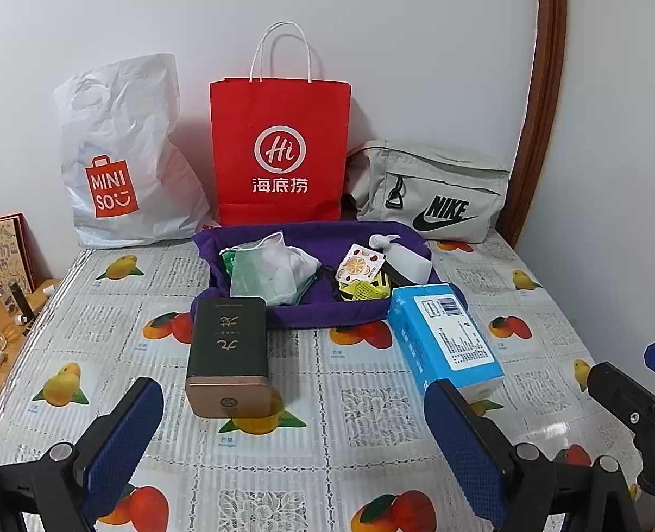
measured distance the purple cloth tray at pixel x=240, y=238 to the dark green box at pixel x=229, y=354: 276 mm
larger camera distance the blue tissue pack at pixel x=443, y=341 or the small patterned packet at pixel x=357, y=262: The small patterned packet
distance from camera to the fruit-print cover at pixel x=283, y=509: 236 mm
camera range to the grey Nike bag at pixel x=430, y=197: 598 mm
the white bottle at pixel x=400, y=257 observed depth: 487 mm
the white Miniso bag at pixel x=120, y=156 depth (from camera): 404 mm
